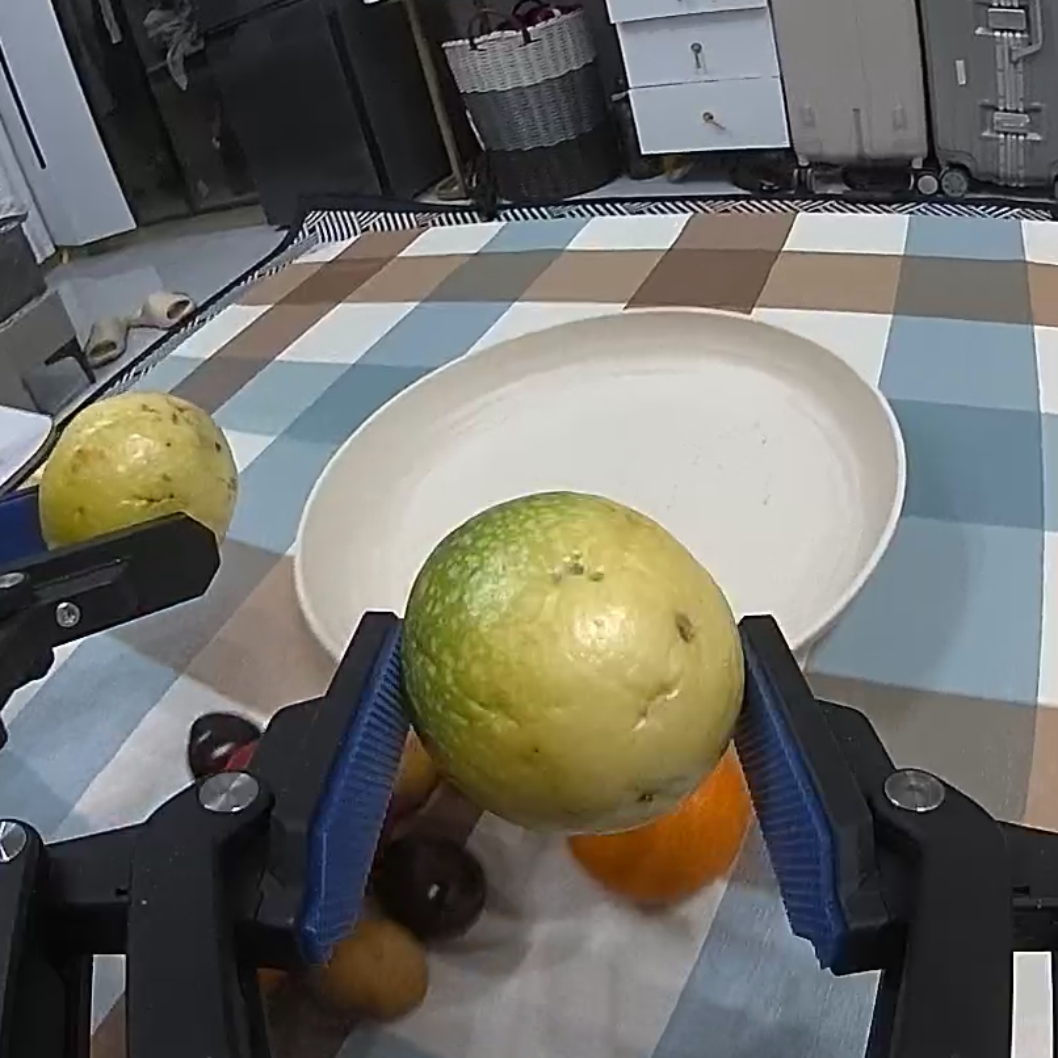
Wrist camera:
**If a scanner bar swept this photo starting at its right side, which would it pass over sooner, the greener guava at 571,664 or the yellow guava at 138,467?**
The greener guava

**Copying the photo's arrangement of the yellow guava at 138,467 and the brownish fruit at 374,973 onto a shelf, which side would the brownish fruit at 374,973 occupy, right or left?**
Right

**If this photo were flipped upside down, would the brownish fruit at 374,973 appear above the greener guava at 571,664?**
Yes

